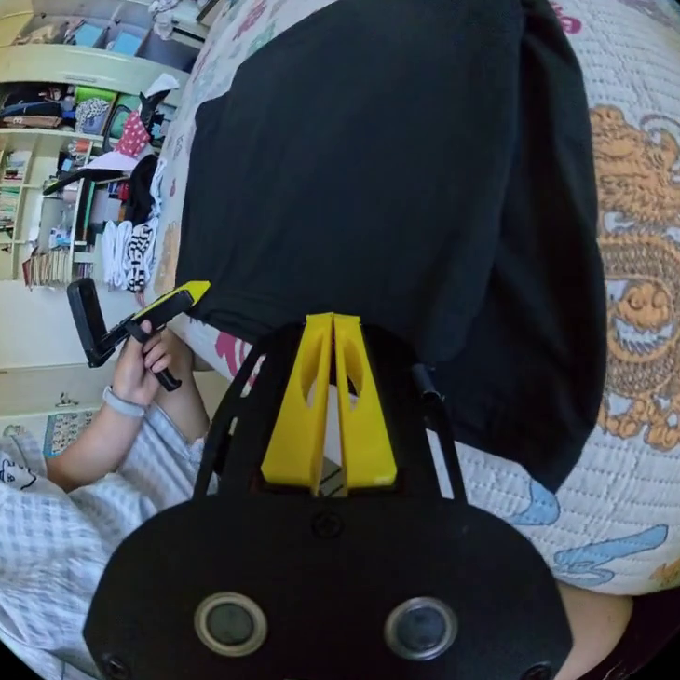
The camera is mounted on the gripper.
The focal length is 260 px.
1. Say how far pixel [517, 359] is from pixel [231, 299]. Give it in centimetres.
26.9 centimetres
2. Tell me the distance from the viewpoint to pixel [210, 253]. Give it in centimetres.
30.0 centimetres
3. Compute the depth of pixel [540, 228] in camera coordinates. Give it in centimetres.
10.0 centimetres
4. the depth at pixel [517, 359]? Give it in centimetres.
11.7 centimetres
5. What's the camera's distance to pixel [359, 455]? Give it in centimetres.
6.6 centimetres
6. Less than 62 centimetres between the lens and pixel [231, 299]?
Yes
